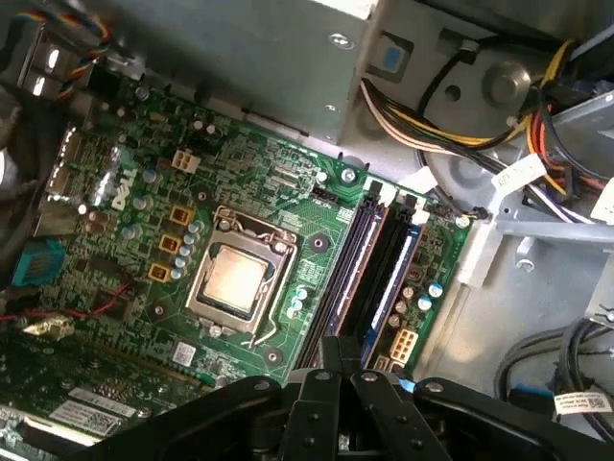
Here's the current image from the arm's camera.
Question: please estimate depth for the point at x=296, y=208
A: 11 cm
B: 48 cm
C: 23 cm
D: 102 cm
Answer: C

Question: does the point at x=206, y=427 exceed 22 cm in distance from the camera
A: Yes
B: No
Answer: B

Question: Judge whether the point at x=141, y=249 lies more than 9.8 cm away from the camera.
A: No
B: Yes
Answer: B

